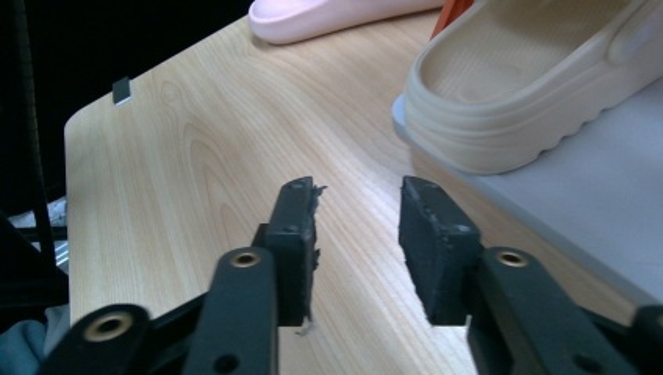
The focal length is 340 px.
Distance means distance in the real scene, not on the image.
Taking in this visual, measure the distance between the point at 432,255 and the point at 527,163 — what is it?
147 millimetres

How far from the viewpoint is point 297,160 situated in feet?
0.849

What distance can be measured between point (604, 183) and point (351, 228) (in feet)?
0.458

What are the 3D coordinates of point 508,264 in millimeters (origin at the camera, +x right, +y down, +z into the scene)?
(37, 16, 69)

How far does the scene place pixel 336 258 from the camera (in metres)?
0.204

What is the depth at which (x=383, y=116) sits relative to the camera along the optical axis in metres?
0.262

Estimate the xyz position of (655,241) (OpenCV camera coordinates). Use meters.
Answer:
(0.151, 0.025, 0.157)

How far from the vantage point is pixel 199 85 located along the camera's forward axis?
0.359 m

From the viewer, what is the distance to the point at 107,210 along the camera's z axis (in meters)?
0.284

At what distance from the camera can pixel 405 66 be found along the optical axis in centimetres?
28.9

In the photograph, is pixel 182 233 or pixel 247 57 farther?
pixel 247 57

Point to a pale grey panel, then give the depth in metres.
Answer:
[594, 194], 0.177 metres

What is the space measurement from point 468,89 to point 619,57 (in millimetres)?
69

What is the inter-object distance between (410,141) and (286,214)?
0.176 metres

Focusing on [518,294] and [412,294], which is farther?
[412,294]

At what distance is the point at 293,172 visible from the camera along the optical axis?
253mm

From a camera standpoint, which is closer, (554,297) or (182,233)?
(554,297)

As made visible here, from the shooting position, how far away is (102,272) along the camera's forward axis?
0.246 metres
